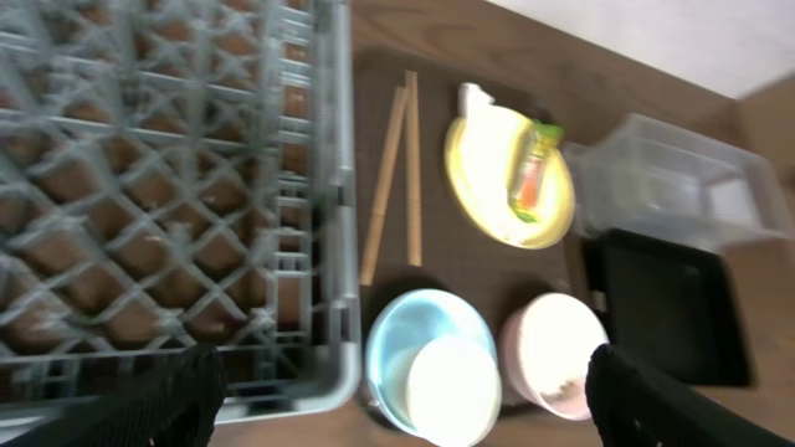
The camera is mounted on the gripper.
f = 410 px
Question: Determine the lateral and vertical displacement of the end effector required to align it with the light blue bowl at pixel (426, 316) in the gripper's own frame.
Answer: Right by 1.0 inches, down by 6.7 inches.

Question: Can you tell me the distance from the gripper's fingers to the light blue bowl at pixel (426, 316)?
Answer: 11.3 inches.

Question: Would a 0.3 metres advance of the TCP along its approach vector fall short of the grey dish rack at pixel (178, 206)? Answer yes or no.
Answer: No.

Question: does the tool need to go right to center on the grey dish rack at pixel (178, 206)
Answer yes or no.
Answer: No.

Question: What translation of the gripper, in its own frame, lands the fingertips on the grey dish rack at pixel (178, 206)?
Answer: Left by 7.1 inches, down by 2.3 inches, forward by 9.0 inches.

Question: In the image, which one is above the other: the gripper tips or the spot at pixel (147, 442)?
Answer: The gripper tips.

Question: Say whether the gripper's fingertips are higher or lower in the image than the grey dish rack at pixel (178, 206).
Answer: Lower.

